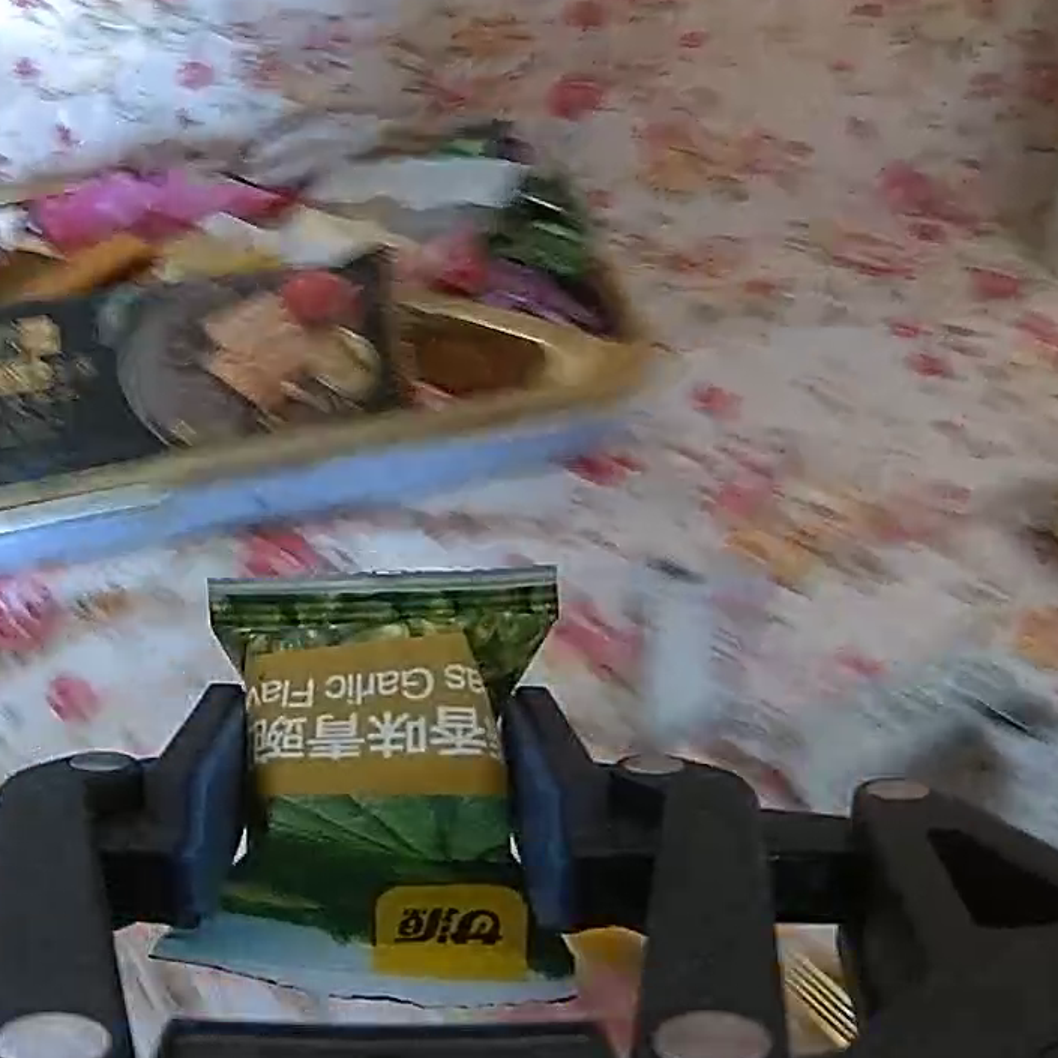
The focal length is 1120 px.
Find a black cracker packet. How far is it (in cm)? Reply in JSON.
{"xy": [138, 371], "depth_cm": 31.6}
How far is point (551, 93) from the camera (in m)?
0.465
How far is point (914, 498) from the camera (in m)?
0.327
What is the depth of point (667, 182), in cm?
48.0
